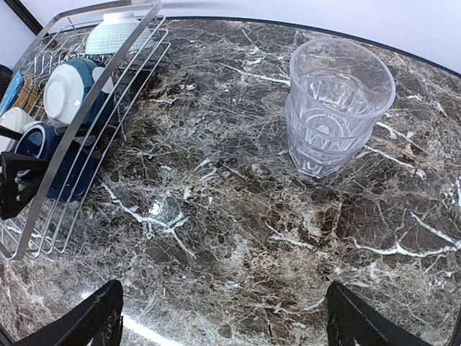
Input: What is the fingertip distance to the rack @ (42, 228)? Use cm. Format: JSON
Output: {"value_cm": 38.3}
